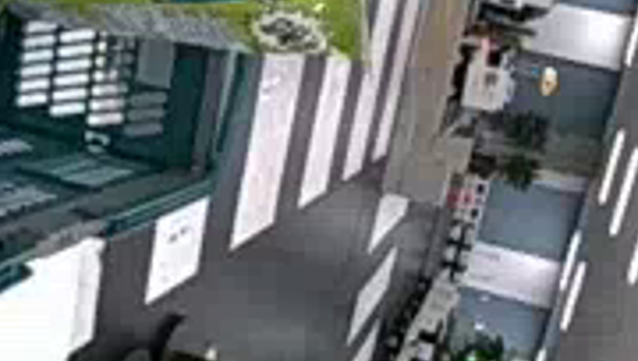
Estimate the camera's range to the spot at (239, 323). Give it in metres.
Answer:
3.779
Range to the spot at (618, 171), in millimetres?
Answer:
11499
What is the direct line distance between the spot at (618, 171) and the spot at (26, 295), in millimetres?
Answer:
11913
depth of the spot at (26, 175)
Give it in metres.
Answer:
0.399
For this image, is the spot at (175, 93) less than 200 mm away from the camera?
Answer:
no
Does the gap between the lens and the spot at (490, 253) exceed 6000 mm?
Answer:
yes
